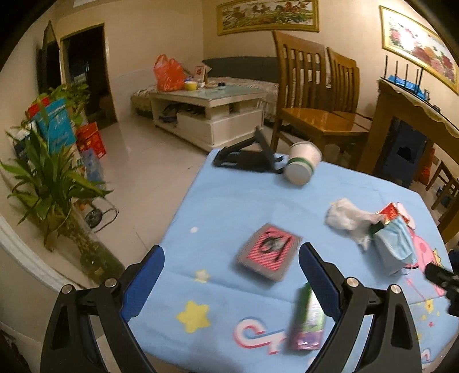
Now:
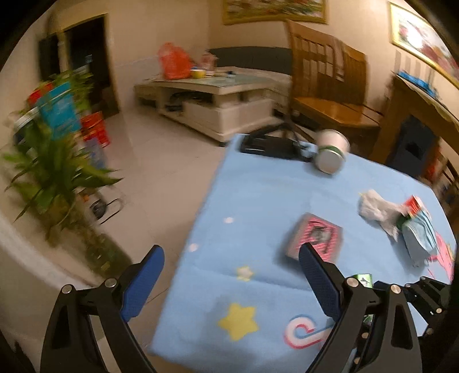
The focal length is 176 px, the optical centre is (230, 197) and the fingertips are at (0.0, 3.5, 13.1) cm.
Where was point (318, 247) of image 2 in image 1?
[269, 255]
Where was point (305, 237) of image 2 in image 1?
[257, 246]
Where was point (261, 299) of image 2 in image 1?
[215, 299]
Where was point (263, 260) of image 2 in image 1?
[219, 265]
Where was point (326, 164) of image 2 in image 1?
[294, 176]
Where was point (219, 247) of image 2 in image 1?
[183, 253]
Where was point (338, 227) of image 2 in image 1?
[296, 237]
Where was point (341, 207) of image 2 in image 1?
[305, 217]
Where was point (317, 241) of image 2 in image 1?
[270, 250]
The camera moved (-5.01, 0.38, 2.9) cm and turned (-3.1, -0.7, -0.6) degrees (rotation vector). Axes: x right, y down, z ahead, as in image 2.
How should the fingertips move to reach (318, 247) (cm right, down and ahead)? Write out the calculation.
Match in image 1: (269, 255)
Lens distortion: too large to triangulate
Depth ≈ 17.3 cm
Right of the camera ≈ 9.8 cm
Down from the camera ≈ 5.5 cm
Offset = (right, down, depth) − fingertips = (9.8, 5.5, 17.3) − (0.0, 3.5, 13.1) = (9.8, 2.0, 4.2) cm
Between the fingers? no
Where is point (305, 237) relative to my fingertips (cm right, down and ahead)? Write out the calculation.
Match in image 1: (257, 246)
Lens distortion: too large to triangulate
Depth ≈ 18.3 cm
Right of the camera ≈ 8.4 cm
Down from the camera ≈ 4.5 cm
Offset = (right, down, depth) − fingertips = (8.4, 4.5, 18.3) − (0.0, 3.5, 13.1) = (8.4, 1.0, 5.2) cm
Between the fingers? no
